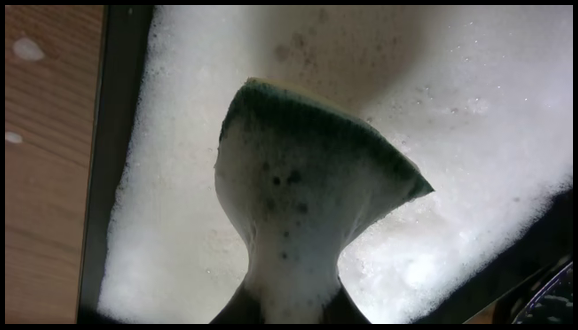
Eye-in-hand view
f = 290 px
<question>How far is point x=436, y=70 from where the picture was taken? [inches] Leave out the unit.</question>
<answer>4.0</answer>
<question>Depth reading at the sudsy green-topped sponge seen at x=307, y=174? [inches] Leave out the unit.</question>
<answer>2.8</answer>
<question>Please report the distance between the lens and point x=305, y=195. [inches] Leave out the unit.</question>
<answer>2.8</answer>
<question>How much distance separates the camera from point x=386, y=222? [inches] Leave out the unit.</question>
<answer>5.5</answer>
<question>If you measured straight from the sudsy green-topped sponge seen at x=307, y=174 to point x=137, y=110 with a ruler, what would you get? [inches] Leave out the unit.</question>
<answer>3.2</answer>
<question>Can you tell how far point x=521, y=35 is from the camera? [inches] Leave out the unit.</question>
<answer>3.7</answer>
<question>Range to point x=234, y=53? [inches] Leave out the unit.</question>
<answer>4.0</answer>
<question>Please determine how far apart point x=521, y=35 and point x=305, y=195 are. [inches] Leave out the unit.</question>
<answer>3.5</answer>
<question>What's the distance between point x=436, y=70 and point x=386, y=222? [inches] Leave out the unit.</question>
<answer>2.8</answer>
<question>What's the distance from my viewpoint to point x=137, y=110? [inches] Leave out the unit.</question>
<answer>4.5</answer>
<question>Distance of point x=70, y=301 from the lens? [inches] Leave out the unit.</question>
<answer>8.7</answer>
